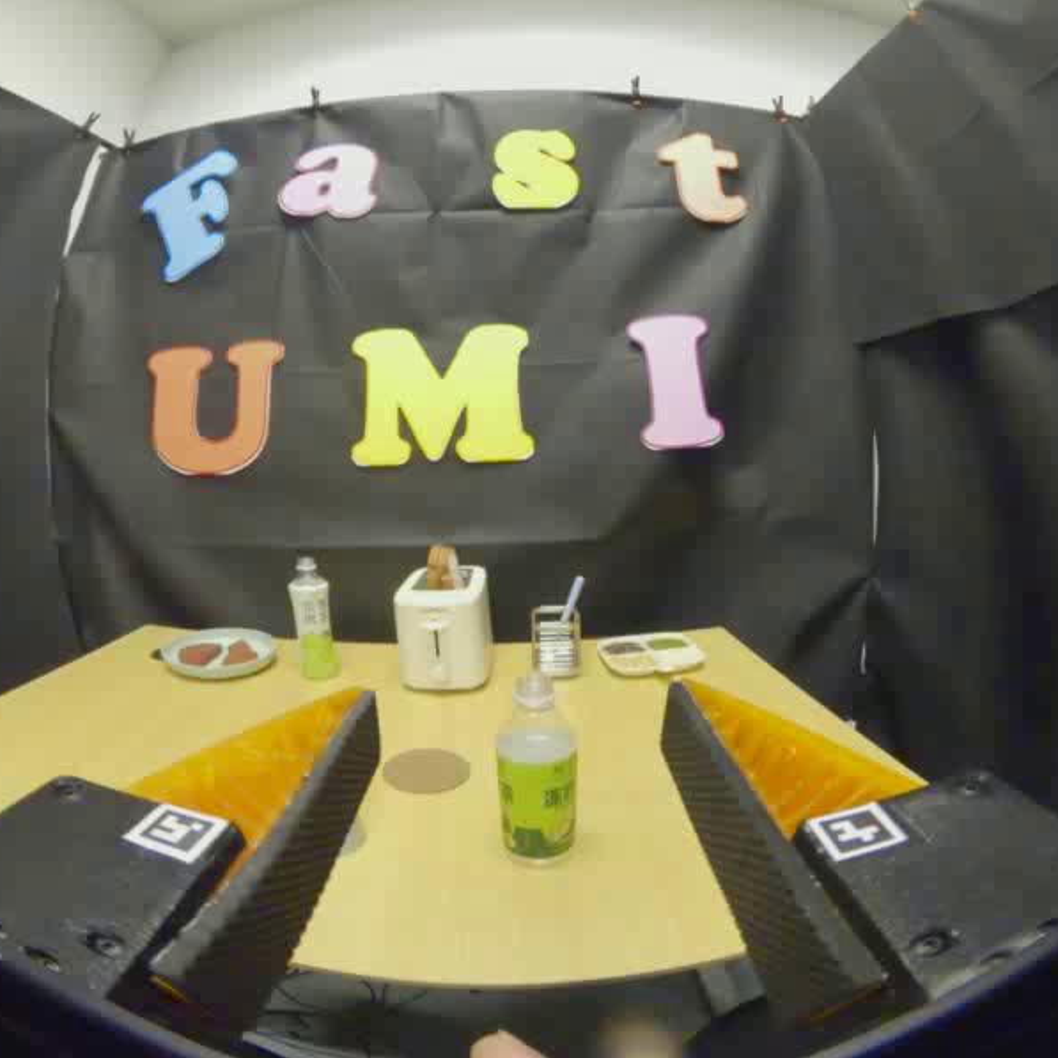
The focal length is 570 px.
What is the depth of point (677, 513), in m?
1.064
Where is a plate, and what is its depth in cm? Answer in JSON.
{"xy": [217, 653], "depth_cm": 80.3}
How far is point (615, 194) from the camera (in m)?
1.105
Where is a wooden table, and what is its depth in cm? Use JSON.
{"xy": [87, 725], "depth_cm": 48.5}
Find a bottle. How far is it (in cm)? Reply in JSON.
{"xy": [537, 771], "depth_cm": 35.0}
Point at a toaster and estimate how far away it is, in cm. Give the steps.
Pixel: (442, 626)
Endpoints: (395, 632), (489, 624)
Size in the image = sqrt((489 - 395)^2 + (632 - 624)^2) = 94 px
Actual size ≈ 13.5 cm
Distance = focal length * actual size / size in the image = 570 * 13.5 / 94 = 81.9 cm
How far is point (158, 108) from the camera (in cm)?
112.2
